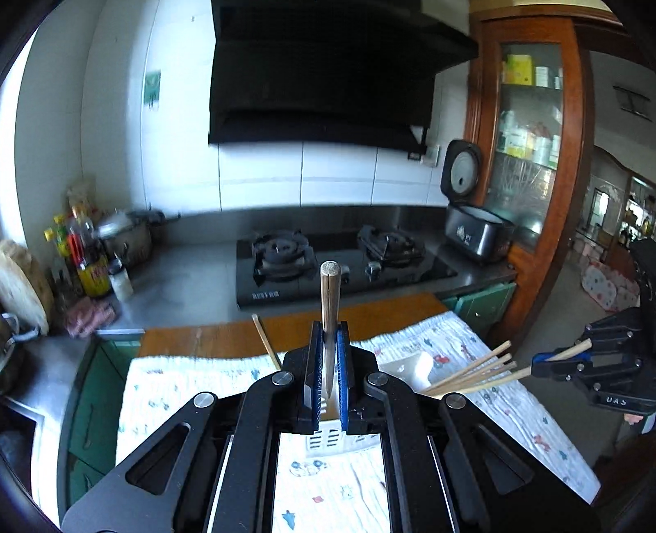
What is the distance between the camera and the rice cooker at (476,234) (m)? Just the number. 0.902
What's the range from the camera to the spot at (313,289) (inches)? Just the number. 28.3
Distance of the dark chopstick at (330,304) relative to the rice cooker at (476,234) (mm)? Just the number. 1004
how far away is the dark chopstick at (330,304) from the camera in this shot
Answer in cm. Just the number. 10.1
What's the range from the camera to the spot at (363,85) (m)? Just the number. 0.764
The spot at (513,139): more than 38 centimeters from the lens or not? yes
